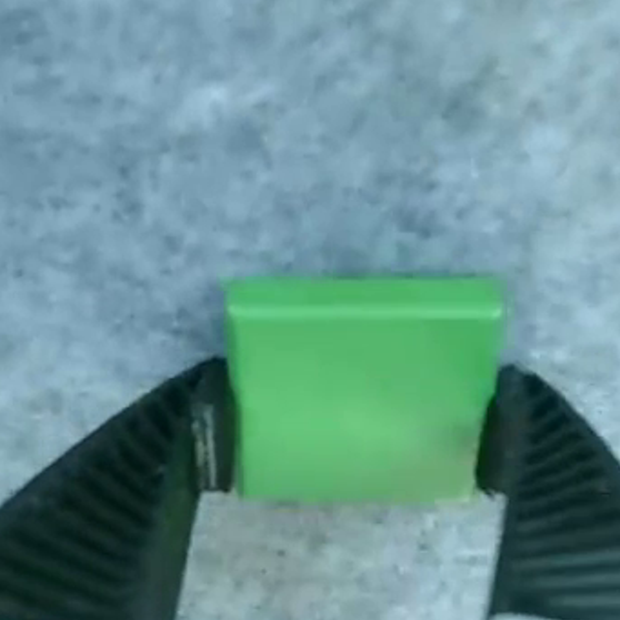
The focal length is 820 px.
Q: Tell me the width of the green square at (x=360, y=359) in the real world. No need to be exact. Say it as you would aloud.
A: Thirty-four millimetres
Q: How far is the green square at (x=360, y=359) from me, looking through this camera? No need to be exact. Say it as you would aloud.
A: One hundred four millimetres
